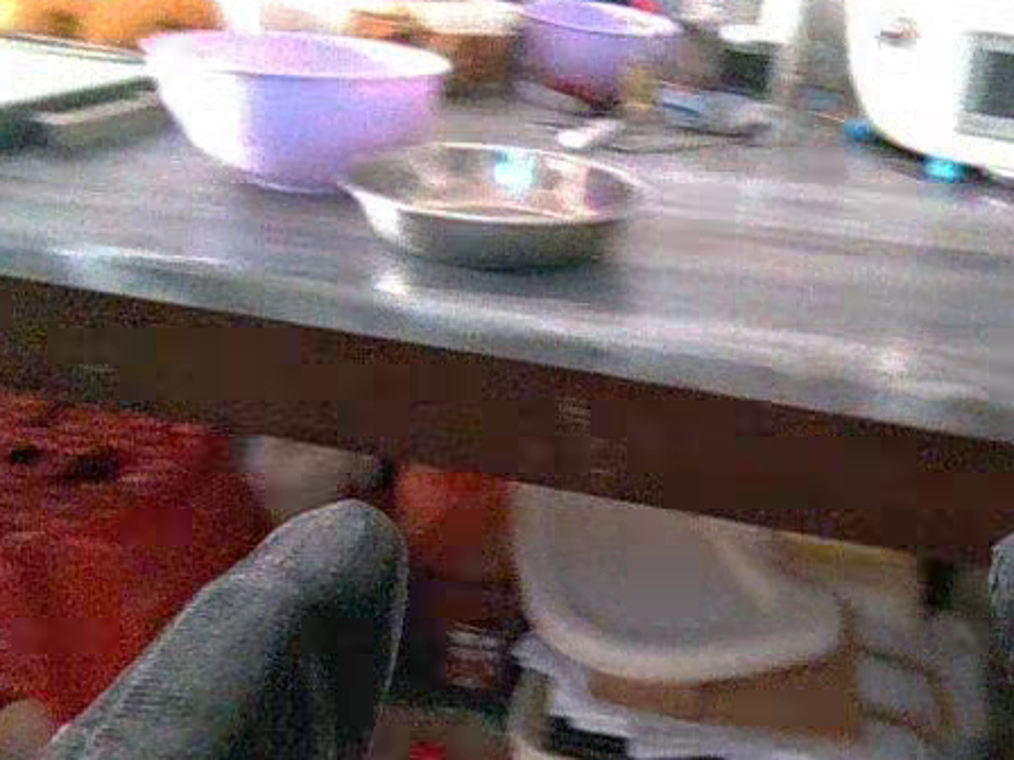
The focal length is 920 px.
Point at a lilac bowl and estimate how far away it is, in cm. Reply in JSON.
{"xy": [281, 107], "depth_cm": 43.1}
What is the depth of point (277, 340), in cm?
39.1
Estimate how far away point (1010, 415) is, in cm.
35.1
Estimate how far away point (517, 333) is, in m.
0.370
